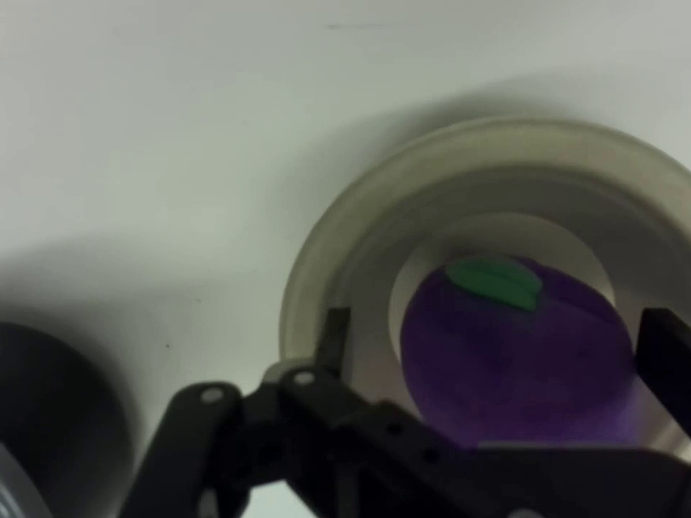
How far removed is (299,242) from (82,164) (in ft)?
0.290

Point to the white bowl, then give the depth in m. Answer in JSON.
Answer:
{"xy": [522, 144], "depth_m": 0.159}

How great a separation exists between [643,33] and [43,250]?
0.239 metres

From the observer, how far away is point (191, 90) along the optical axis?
19.8cm

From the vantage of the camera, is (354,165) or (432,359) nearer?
(432,359)

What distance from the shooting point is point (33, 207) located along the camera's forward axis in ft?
0.727

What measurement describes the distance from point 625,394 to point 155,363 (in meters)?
0.184

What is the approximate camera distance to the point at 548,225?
0.625 ft

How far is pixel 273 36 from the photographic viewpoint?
0.188m

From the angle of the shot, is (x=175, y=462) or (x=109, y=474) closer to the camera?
(x=175, y=462)

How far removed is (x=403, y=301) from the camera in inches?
8.18

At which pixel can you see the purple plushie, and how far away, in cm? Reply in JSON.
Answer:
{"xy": [515, 375], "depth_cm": 14.6}

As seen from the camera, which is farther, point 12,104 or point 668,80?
point 12,104

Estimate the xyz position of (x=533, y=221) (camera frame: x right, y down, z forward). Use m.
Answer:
(0.070, -0.014, 0.191)

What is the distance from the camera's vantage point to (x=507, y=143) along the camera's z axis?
160 millimetres

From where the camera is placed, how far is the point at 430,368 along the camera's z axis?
157 millimetres

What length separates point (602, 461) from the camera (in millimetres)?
89

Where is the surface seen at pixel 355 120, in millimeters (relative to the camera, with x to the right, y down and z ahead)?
(4, -50, 191)
